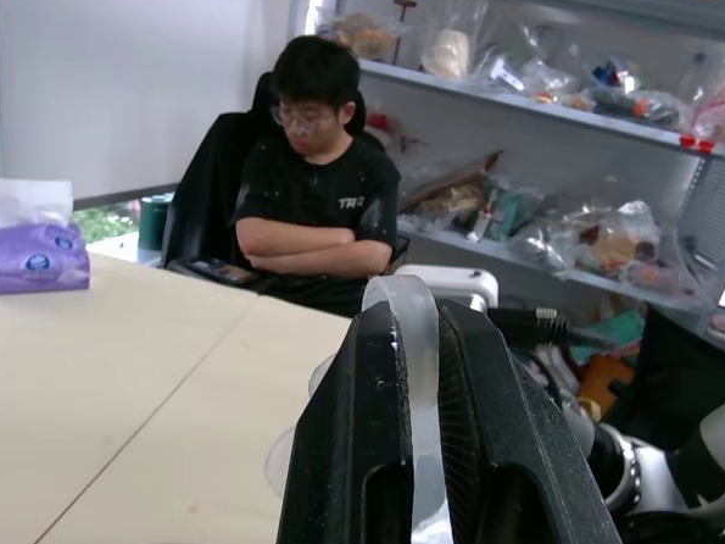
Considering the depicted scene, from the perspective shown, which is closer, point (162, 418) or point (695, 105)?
point (162, 418)

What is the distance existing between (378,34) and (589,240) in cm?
98.9

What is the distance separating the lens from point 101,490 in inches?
14.22

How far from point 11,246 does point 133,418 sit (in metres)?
0.290

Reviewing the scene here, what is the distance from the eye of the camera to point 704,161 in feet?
5.094

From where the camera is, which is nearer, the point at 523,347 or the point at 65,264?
the point at 523,347

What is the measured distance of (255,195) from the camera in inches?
44.73

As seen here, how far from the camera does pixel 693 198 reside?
62.15 inches

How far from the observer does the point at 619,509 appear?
1.017ft

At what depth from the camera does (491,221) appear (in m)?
1.672

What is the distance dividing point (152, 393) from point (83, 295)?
22.9 cm

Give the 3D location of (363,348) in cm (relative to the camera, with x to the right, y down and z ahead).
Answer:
(0.0, 1.2, 7.7)

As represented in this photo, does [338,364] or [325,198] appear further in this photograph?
[325,198]

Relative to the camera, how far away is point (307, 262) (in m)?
1.118

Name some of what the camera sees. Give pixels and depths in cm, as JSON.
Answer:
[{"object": "person", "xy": [312, 182], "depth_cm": 113.4}]

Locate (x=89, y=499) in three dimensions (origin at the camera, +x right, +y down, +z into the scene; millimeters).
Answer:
(-203, 169, 353)

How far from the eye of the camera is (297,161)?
3.734 ft

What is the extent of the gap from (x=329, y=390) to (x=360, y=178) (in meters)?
1.105
